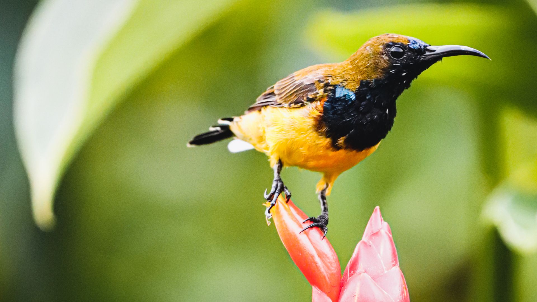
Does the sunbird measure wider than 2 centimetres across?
yes
